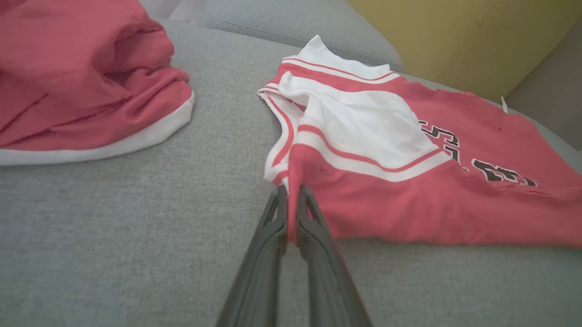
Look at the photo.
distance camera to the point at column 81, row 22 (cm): 13.0
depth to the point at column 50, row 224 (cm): 10.7
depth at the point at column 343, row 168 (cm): 13.3
